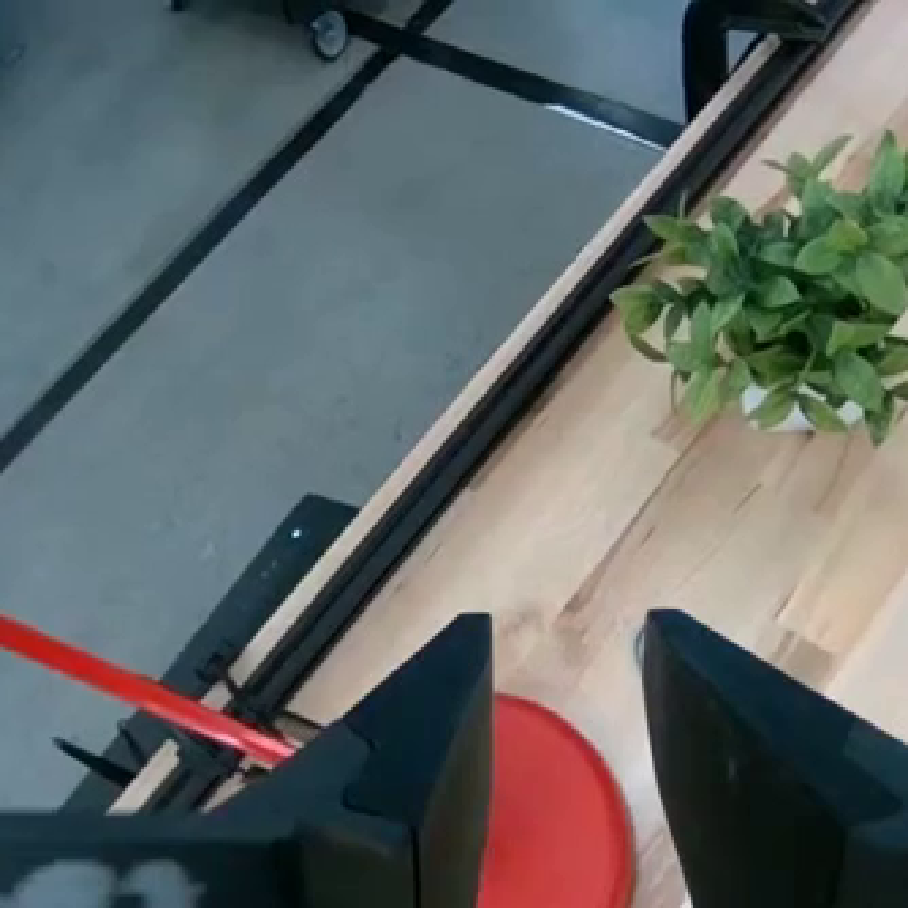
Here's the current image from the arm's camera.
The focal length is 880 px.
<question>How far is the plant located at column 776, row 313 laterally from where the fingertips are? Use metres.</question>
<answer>For the plant located at column 776, row 313: 0.113 m to the right.</answer>
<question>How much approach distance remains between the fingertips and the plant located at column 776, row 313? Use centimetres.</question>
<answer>About 29.6 cm along the axis.</answer>
